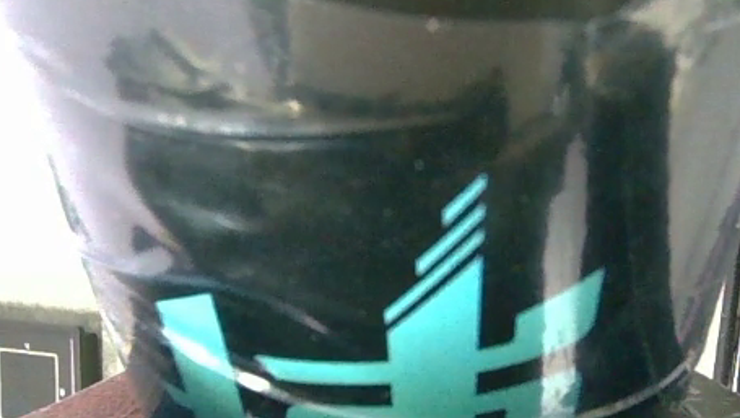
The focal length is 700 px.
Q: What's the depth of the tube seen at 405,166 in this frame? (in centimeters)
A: 5.4 cm.
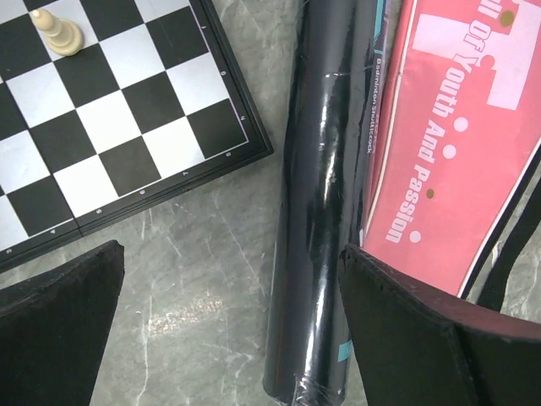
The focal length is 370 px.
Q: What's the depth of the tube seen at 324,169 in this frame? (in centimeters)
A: 24.8 cm.
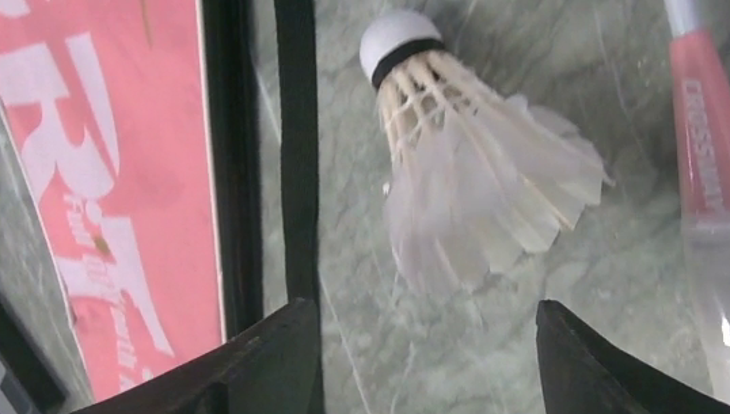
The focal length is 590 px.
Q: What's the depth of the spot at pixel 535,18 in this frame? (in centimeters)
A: 17.3 cm.
